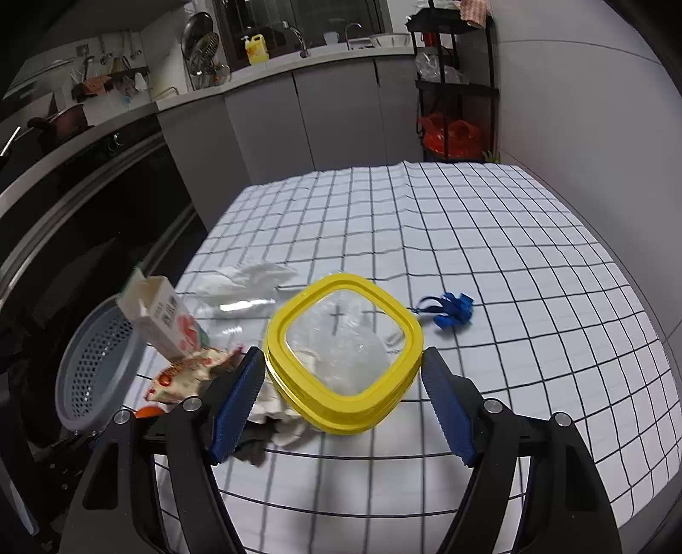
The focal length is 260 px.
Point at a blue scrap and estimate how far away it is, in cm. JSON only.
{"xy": [448, 309], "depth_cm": 22.2}
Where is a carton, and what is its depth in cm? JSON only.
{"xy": [162, 318], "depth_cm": 19.5}
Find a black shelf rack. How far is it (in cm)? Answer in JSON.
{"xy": [469, 89], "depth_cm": 57.1}
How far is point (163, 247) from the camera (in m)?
0.66
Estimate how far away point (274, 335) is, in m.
0.11
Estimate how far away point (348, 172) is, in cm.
53.8
